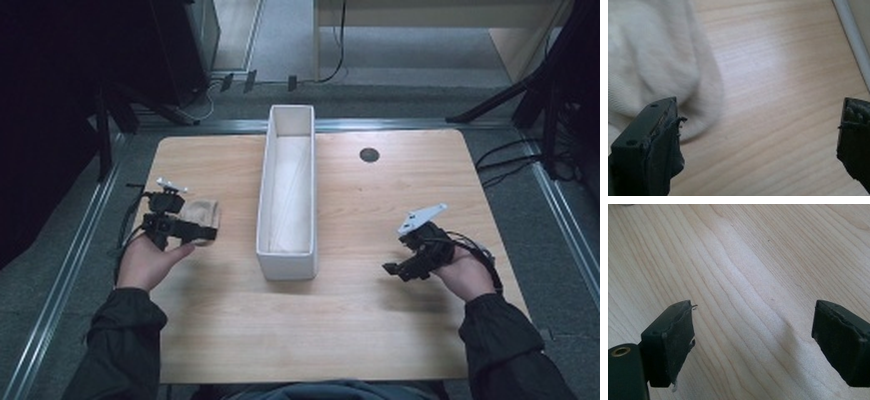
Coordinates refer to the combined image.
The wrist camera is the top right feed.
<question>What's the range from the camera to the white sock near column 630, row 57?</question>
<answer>Looks like 0.125 m.</answer>
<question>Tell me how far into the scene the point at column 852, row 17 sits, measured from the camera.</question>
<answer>The depth is 0.197 m.</answer>
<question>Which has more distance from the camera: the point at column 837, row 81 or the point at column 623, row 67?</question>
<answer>The farther one is the point at column 837, row 81.</answer>
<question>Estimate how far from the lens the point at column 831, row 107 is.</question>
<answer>Depth: 0.190 m.</answer>
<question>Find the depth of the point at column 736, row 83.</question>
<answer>0.176 m.</answer>
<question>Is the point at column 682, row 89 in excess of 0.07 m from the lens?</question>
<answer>Yep</answer>
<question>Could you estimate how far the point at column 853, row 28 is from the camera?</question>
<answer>0.198 m.</answer>
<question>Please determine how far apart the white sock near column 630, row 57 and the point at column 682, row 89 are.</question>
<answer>Approximately 0.029 m.</answer>
